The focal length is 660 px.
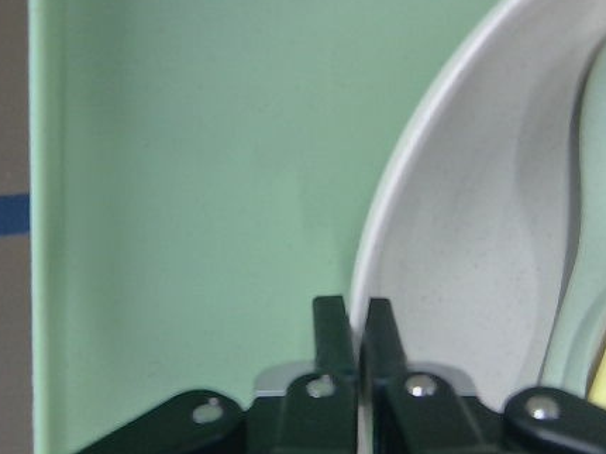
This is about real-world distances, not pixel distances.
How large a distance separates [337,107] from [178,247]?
5.5 cm

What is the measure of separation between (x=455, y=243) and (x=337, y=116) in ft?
0.15

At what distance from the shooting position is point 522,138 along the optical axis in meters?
0.16

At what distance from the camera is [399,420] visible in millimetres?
107

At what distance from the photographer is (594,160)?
0.16m

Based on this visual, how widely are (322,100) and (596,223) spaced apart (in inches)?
3.01

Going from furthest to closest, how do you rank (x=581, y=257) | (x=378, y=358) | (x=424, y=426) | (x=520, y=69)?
(x=581, y=257) > (x=520, y=69) > (x=378, y=358) > (x=424, y=426)

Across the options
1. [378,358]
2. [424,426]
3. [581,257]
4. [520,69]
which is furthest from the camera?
[581,257]

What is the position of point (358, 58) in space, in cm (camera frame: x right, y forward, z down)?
(1.4, 16.9, -4.4)

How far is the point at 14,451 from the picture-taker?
16.7 cm

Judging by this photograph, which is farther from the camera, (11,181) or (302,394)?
(11,181)

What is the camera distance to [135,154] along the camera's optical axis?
156 mm

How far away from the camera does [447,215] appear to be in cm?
16.0

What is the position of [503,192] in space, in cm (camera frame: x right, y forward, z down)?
(5.0, 16.5, -0.9)

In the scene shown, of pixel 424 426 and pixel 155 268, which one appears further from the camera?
pixel 155 268

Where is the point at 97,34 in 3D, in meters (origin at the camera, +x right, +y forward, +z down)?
(-0.046, 0.144, -0.043)

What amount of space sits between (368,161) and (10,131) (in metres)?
0.09

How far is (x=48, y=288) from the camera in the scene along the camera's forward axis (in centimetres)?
15.8

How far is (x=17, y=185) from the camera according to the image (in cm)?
14.8

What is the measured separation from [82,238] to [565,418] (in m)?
0.11

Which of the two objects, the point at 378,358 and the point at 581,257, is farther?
the point at 581,257

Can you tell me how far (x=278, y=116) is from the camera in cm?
16.6

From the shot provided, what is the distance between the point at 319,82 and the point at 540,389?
0.09 meters
